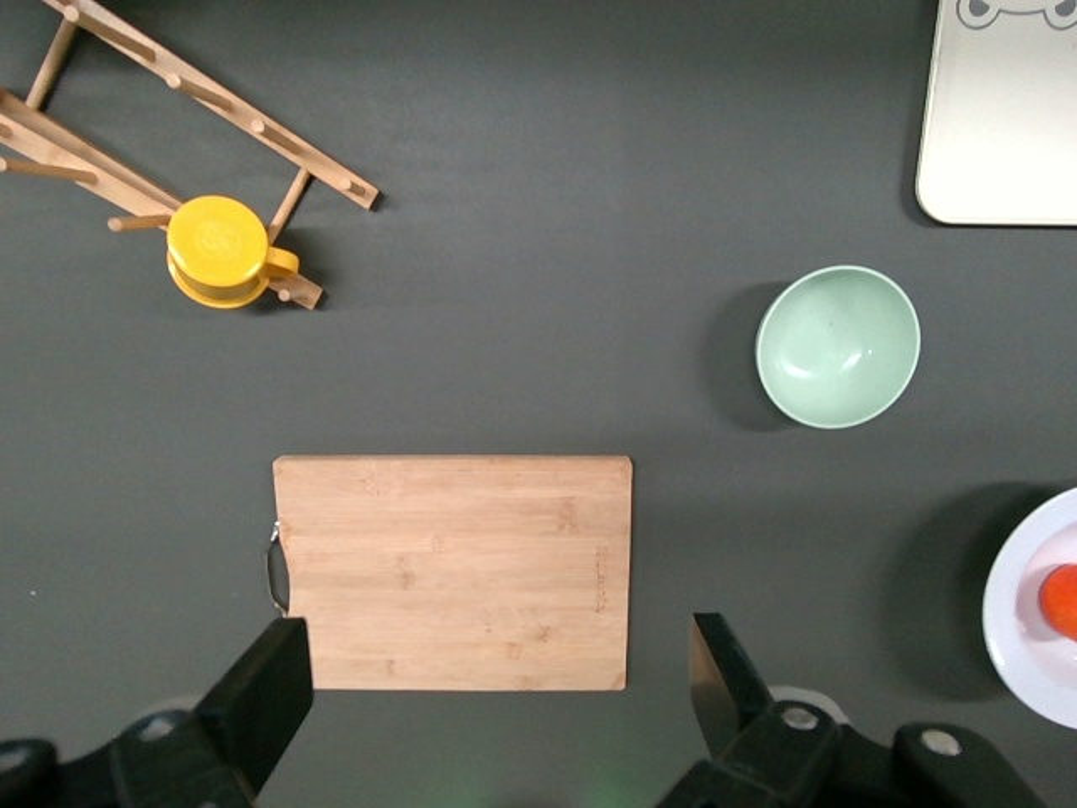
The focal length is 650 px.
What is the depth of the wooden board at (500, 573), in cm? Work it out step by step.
True size ≈ 32.6 cm
Endpoints: (288, 573), (628, 573)
Apparent size = 628 - 288 = 340 px
Distance from the camera = focal length * true size / apparent size = 650 * 32.6 / 340 = 62.3 cm
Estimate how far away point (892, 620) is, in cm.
64.4
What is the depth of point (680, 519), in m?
0.622
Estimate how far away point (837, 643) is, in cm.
65.0
